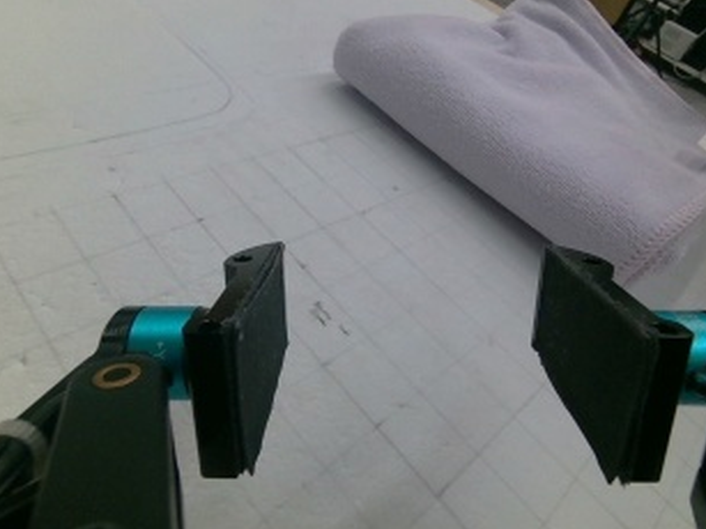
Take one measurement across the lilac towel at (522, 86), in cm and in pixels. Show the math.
Real size ~ 16.4 cm
Edge pixels: (417, 16), (704, 208)
Apparent size = sqrt((704 - 417)**2 + (208 - 16)**2) = 345 px
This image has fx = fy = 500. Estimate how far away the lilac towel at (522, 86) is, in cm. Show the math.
Depth = focal length * real size / apparent size = 500 * 16.4 / 345 = 23.8 cm
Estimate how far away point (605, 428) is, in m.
0.078
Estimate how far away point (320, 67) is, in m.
0.287
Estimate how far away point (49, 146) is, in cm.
18.2
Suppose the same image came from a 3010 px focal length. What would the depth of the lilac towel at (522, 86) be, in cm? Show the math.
Depth = focal length * real size / apparent size = 3010 * 16.4 / 345 = 143.1 cm
